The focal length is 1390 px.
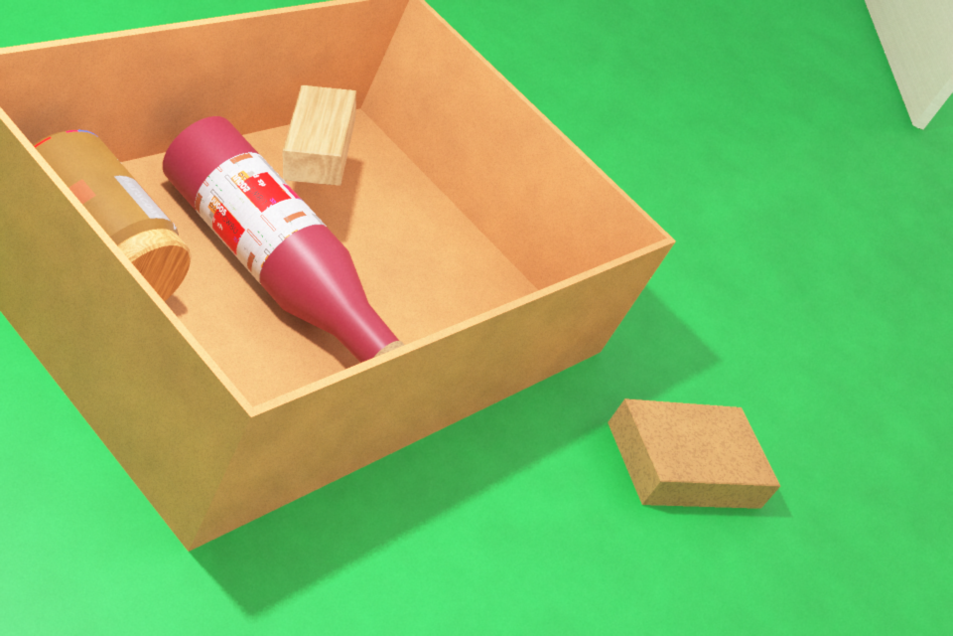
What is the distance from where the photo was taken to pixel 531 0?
56.81 inches

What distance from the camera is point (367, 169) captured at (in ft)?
3.65

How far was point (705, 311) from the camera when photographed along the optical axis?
3.851 feet

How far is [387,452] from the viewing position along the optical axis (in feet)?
2.96

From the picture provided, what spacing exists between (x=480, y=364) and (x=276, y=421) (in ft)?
0.64

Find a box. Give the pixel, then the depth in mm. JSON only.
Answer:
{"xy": [692, 455], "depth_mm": 988}

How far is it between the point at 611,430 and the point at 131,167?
1.295 feet

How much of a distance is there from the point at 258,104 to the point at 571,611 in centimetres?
45.4

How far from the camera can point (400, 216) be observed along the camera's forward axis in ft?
3.57

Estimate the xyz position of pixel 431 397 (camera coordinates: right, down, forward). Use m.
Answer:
(-0.029, 0.051, 0.885)

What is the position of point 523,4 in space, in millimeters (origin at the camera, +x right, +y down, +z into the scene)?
(48, -322, 1430)

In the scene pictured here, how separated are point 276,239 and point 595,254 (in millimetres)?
253

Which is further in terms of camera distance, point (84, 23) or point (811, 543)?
point (84, 23)

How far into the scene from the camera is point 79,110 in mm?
926

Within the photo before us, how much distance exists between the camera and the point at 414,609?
0.83m

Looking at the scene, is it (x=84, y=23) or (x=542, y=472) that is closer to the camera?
(x=542, y=472)

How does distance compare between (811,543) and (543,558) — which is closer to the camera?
(543,558)

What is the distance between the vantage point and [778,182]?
1.39 meters
